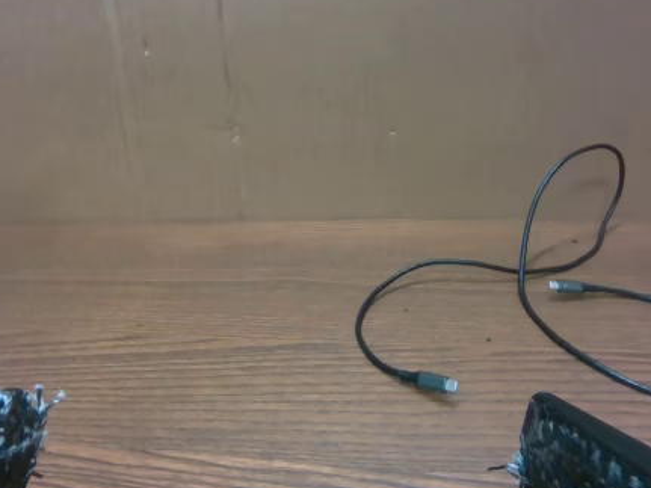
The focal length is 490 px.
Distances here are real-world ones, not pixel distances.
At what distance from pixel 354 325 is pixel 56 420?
9.62 inches

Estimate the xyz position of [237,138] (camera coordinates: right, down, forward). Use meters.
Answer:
(-0.110, -0.132, 0.604)

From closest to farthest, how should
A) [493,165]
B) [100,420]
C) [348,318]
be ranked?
[100,420], [348,318], [493,165]

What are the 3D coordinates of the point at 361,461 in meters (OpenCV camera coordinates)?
(0.022, 0.134, 0.307)

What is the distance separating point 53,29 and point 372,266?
1.565 ft

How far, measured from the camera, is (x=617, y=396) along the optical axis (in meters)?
0.35

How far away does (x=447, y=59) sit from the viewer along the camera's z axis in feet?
1.80

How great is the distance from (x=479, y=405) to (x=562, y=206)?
0.35 metres

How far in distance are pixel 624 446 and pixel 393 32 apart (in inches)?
21.04

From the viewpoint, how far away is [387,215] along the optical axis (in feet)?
2.07

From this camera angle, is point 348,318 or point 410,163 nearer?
point 348,318

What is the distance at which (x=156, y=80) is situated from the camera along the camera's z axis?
1.909ft

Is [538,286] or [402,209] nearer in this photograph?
[538,286]

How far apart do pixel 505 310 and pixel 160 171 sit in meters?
0.45

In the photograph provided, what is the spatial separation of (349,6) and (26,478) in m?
0.55

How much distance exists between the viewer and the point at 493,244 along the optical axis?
1.831 ft

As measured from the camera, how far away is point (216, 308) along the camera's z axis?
1.516 feet

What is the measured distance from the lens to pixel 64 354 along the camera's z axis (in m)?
0.41

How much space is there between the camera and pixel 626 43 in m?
0.53

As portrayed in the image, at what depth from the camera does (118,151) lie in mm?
624

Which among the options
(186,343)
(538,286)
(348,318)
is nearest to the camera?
(186,343)

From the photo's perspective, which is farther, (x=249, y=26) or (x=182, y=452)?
(x=249, y=26)

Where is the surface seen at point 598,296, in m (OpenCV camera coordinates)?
(0.244, 0.047, 0.460)
